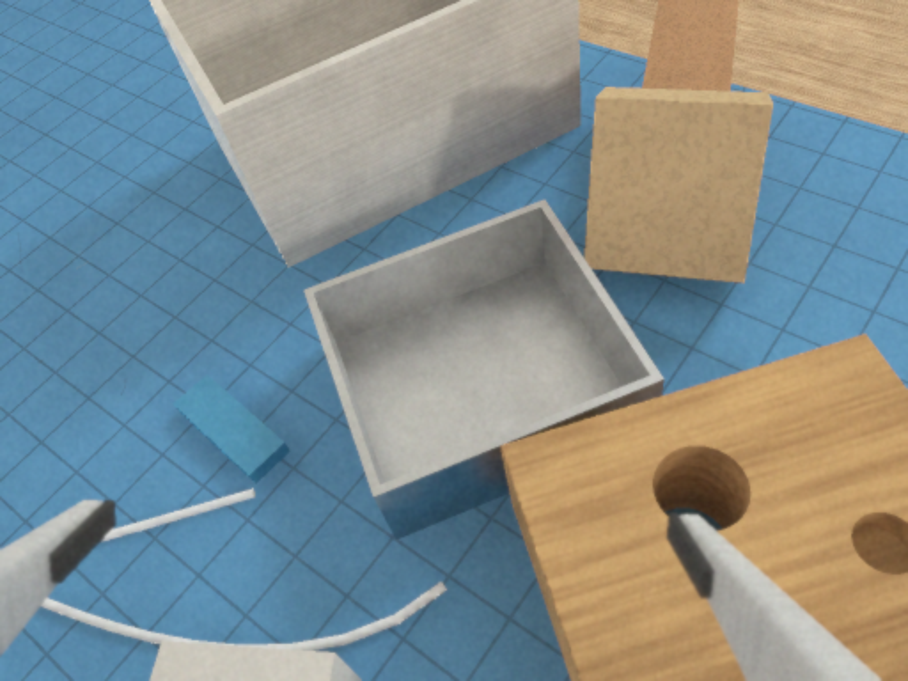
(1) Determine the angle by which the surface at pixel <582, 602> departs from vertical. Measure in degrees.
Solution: 90
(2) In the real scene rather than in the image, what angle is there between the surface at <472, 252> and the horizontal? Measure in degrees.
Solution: 90
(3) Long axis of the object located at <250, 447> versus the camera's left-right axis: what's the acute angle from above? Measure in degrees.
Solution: 43
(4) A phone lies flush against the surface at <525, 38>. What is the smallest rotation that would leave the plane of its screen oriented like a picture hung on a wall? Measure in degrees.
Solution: 0
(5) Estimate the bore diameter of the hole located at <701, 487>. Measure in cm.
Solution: 3.3
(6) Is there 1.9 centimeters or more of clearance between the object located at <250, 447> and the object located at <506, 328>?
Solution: yep
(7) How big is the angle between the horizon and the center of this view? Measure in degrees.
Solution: 53
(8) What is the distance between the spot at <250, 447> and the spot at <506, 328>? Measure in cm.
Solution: 13.4
